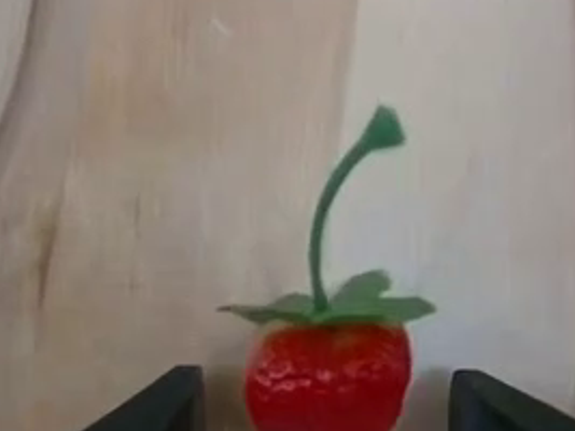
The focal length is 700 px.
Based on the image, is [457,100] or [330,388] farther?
[457,100]

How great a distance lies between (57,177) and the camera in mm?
112

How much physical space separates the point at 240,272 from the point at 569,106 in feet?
0.21

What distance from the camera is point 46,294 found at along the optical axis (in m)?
0.11

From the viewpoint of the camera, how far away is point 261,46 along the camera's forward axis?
0.395 ft

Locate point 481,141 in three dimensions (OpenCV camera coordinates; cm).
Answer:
(3.3, -1.2, 12.1)

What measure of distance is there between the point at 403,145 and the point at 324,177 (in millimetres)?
15

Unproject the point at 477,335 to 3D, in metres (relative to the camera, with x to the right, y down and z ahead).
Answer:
(0.031, 0.020, 0.115)

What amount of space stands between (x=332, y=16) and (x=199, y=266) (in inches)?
1.92

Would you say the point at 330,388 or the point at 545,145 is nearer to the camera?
the point at 330,388

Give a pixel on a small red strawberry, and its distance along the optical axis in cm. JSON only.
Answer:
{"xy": [326, 393], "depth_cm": 9.3}

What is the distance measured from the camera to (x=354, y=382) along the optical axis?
0.306 feet

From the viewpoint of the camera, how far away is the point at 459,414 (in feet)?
0.33

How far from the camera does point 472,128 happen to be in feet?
0.40

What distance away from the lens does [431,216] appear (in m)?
0.12

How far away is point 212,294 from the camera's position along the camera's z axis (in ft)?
0.37

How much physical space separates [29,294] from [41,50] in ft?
0.13
